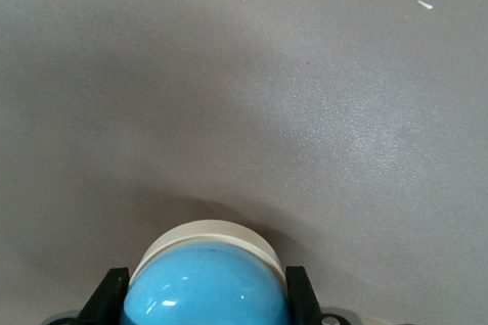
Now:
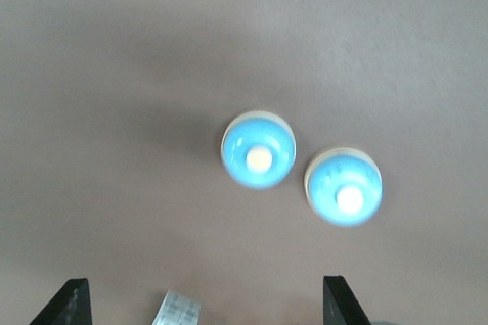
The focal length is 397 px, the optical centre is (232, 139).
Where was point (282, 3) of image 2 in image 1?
[296, 32]
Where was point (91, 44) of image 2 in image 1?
out of view
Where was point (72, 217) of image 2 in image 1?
out of view
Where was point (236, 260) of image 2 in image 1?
out of view
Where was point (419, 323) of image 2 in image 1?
out of view
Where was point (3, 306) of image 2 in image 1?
out of view
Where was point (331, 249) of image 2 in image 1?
out of view
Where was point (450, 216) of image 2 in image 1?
out of view
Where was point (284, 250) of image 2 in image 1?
out of view
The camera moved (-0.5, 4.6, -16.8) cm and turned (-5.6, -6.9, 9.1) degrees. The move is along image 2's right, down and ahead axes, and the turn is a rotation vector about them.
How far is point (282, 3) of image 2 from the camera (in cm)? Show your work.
Match in image 1: (296, 32)
Lens distortion: small
Without the rotation = (296, 32) rotated by (5.6, 6.9, -9.1) degrees = (327, -27)
Parallax in x = 327 - 282 = 45 px
Pixels from centre = 327 - 232 = 95 px
Depth = (focal length × move right - pixels from centre × move ahead) / parallax = (397 × (-0.5) - 95 × (-16.8)) / 45 = (-198.5 - (-1596)) / 45 = 1397.5 / 45 = 31.1 cm
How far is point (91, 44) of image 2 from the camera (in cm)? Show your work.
Match in image 1: out of view, so can't triangulate
Depth ≈ 33.9 cm
